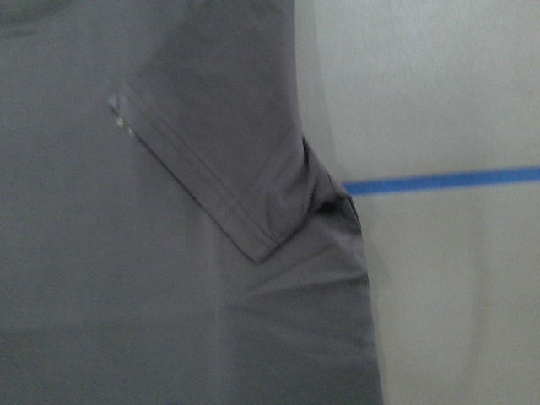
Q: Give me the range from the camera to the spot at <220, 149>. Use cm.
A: 28.4
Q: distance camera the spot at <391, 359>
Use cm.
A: 26.2
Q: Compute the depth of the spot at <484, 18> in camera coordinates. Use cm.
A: 25.5
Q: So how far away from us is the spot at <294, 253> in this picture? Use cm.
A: 27.3
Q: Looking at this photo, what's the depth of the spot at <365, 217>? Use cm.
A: 26.7
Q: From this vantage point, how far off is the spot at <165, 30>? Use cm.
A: 29.9
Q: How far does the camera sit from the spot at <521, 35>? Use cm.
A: 25.0
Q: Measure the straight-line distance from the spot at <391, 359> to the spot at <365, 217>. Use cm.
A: 9.7
